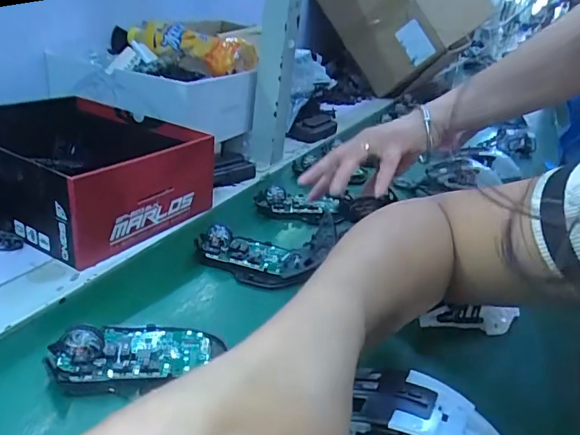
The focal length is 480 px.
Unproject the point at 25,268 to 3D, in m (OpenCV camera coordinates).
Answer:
(-0.237, 0.045, 0.427)

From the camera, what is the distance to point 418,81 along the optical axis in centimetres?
124.9

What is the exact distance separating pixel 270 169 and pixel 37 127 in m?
0.311

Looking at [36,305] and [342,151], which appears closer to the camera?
[36,305]

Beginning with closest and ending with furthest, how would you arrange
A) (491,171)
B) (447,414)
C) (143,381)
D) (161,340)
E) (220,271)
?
(447,414)
(143,381)
(161,340)
(220,271)
(491,171)

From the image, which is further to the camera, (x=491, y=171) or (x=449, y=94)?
(x=491, y=171)

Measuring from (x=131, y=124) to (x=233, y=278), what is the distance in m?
0.271

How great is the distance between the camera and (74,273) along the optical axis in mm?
422

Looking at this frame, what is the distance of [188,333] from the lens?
14.04 inches

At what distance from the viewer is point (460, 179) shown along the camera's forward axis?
71.5 centimetres

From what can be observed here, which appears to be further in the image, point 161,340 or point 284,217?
point 284,217

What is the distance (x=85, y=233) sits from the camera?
1.355 ft

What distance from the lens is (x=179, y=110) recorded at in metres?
0.613

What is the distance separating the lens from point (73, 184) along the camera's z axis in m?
0.392

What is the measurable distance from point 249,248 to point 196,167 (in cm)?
12.0

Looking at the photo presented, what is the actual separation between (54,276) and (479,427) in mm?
352

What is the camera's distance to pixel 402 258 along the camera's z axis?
11.88 inches

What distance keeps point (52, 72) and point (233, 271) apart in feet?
1.370

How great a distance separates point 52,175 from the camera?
40.1 centimetres

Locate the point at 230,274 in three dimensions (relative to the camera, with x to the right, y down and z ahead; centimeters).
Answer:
(-5.5, 5.3, 44.7)

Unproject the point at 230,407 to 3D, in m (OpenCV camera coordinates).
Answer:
(-0.017, 0.054, 0.135)

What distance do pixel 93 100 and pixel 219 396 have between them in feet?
1.895

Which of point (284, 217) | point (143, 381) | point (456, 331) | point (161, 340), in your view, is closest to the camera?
point (143, 381)
